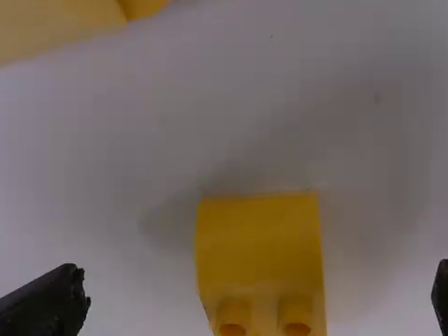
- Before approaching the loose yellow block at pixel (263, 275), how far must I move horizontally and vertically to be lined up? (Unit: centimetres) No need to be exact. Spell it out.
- right by zero centimetres, up by one centimetre
